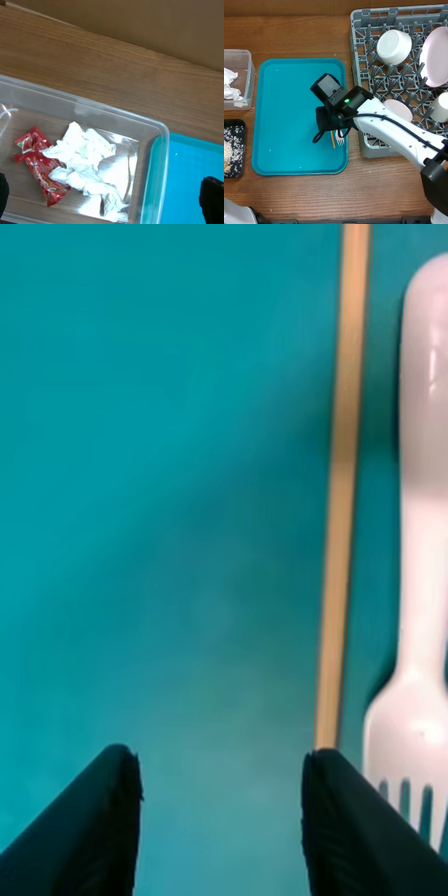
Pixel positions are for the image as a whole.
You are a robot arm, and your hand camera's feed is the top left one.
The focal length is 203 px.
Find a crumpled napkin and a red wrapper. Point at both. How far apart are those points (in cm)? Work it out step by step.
Crumpled napkin: at (85, 158), depth: about 37.1 cm
Red wrapper: at (39, 168), depth: about 33.3 cm
Offset across the image: about 7.3 cm
Depth offset = 37.1 - 33.3 = 3.8 cm
Distance = sqrt(offset across the image^2 + depth offset^2) = sqrt(7.3^2 + 3.8^2) = 8.2 cm
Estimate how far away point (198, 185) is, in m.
0.41
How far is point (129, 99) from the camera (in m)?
0.45
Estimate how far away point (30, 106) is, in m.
0.38
